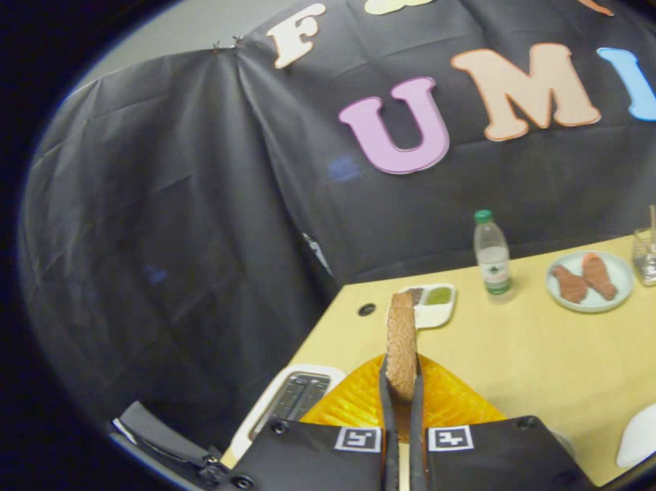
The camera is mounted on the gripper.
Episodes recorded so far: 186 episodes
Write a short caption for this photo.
A gripper holds a brown item over a table with food and a bottle, in front of a black curtain decorated with colourful letters.

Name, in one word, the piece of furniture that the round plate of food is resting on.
Table

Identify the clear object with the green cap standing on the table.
It is a plastic bottle.

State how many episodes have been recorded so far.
186 episodes

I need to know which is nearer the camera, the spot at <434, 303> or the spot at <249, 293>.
The spot at <434, 303>

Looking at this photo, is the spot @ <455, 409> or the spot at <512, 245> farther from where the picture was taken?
The spot at <512, 245>

